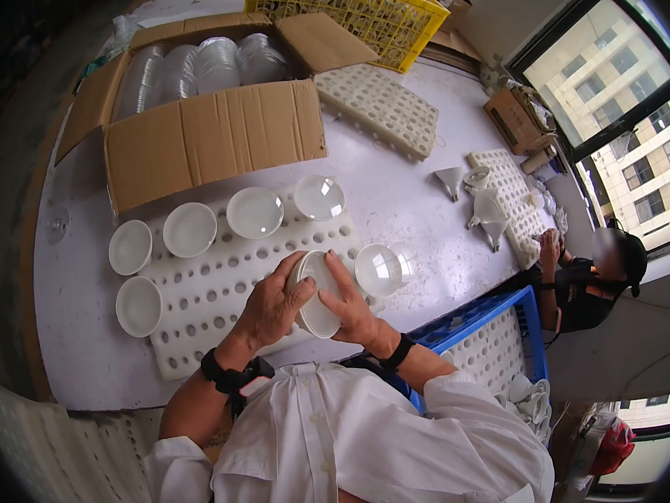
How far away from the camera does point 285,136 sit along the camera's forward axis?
50.3 centimetres

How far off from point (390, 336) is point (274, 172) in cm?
51.2

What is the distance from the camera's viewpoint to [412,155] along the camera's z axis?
0.824 metres

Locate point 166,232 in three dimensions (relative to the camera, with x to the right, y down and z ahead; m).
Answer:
(-0.345, -0.038, 0.445)

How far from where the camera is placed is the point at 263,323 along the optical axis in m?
0.267

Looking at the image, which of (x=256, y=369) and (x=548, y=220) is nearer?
(x=256, y=369)

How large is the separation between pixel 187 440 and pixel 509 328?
3.204ft

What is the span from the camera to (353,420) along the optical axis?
0.837 feet

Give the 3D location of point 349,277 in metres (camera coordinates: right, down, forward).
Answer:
(0.020, 0.036, 0.360)

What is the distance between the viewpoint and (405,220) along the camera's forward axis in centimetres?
75.6

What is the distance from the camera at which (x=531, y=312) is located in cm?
72.8

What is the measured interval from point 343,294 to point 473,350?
0.575 meters

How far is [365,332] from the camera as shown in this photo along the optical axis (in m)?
0.371

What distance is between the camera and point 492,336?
70.5cm

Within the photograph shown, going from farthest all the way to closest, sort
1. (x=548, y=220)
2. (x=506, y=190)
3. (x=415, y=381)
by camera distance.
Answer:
(x=548, y=220) > (x=506, y=190) > (x=415, y=381)

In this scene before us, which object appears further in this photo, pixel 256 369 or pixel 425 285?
pixel 425 285

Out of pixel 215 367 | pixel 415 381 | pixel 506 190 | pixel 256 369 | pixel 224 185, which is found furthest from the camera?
pixel 506 190

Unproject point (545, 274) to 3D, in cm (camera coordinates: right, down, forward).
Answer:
(78.8, 8.8, 72.5)

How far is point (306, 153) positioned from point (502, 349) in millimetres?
858

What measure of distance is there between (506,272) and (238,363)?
0.972m

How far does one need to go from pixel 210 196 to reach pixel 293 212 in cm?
22.2

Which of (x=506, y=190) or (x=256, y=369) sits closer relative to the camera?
(x=256, y=369)

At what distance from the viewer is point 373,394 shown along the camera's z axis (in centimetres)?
33.4
